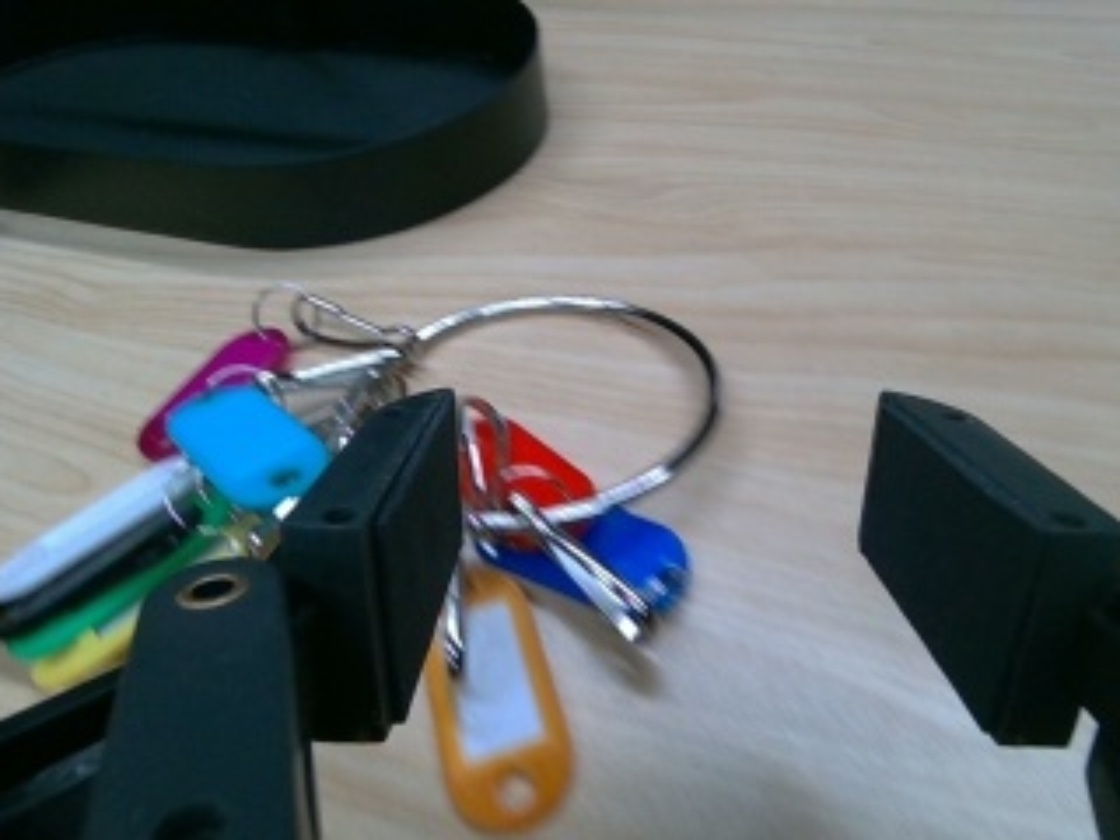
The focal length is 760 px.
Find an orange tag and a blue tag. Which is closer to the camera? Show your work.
Orange tag: pixel (495, 705), depth: about 13.3 cm
Blue tag: pixel (260, 456), depth: about 15.5 cm
Compare the depths: 13.3 < 15.5
Closer to the camera: orange tag
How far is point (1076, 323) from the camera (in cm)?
19.4
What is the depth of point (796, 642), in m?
0.141
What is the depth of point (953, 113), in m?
0.274
